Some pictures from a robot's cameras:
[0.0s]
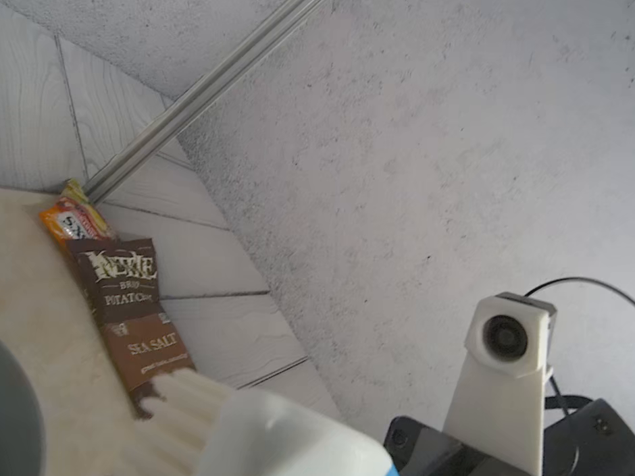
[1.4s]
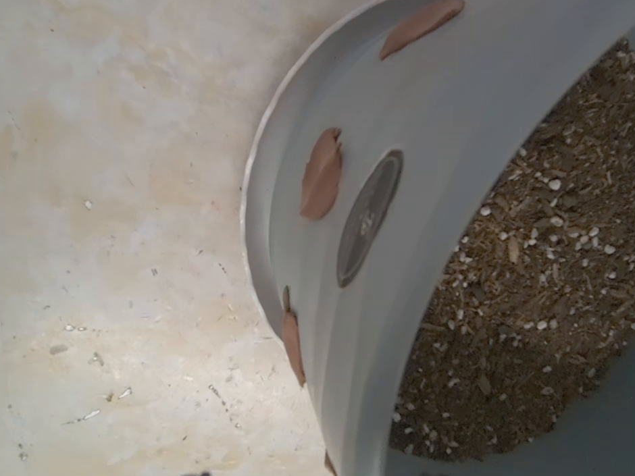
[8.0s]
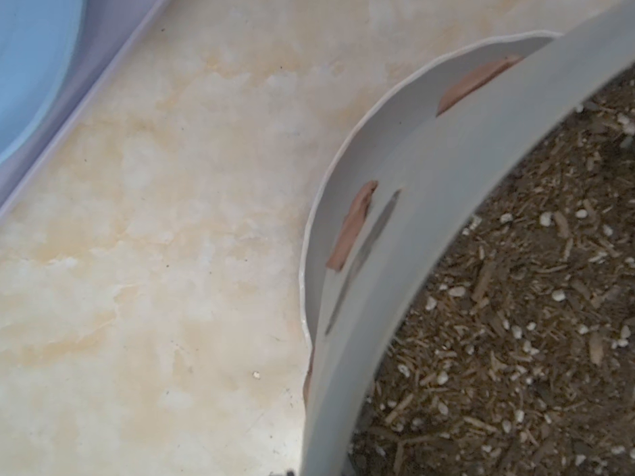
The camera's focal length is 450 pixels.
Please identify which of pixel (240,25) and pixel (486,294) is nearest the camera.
pixel (486,294)

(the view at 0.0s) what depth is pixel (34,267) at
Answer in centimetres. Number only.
57.1

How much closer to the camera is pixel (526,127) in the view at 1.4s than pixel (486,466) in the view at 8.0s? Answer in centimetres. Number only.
7.7

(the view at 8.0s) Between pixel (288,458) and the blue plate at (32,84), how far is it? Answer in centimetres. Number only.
22.3

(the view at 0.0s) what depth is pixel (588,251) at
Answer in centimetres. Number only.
72.3

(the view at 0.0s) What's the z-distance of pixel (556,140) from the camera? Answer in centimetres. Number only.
72.6

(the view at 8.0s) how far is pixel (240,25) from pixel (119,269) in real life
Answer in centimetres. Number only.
13.1

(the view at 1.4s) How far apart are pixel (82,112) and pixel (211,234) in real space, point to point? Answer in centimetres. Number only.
8.3

